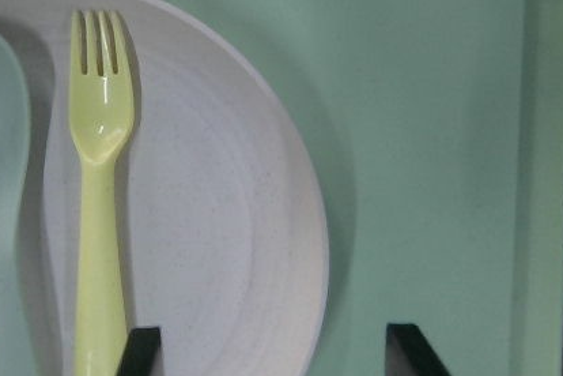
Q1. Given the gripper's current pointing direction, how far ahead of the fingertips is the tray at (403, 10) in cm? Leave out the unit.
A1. 9.8

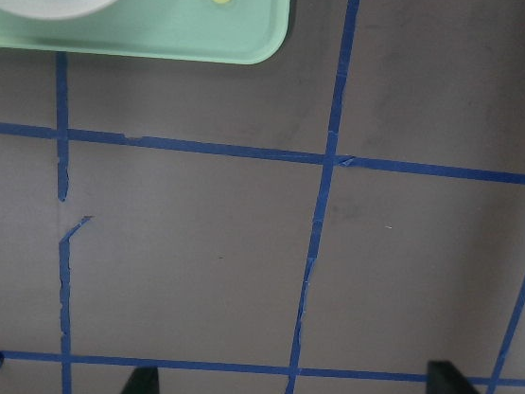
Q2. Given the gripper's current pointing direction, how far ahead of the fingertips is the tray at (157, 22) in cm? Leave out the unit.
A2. 22.3

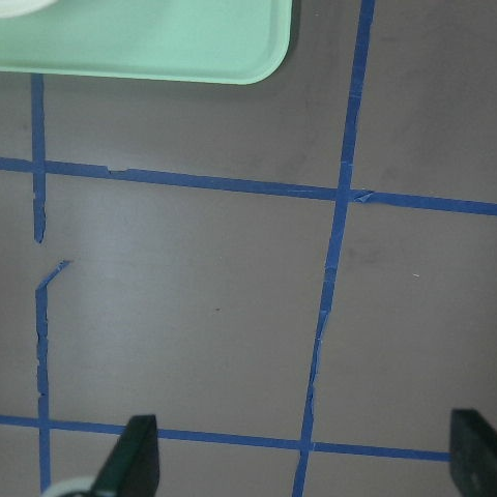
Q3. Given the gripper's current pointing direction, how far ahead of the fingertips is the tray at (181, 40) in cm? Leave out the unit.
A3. 21.2

